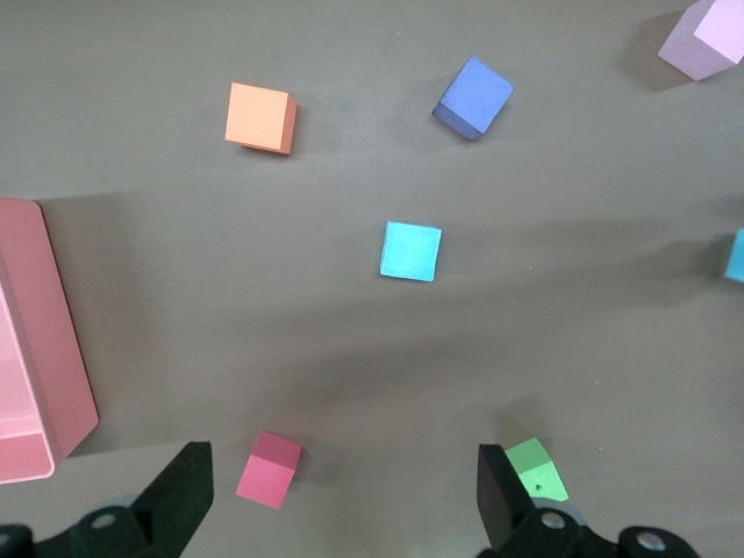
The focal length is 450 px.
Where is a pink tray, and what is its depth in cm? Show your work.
Location: (48, 407)
Edges: (48, 237), (48, 476)
Apparent span = 476 - 237 = 239 px
Actual span ≈ 28.0 cm
Depth = focal length · actual span / apparent span = 450 · 28.0 / 239 = 52.7 cm
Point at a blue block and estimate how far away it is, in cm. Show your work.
Location: (479, 92)
Edges: (454, 128), (493, 71)
Apparent span = √((493 - 454)² + (128 - 71)²) = 69 px
Actual span ≈ 7.1 cm
Depth = focal length · actual span / apparent span = 450 · 7.1 / 69 = 46.3 cm
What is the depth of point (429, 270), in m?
0.51
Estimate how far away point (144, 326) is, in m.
0.58
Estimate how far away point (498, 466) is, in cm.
13.2
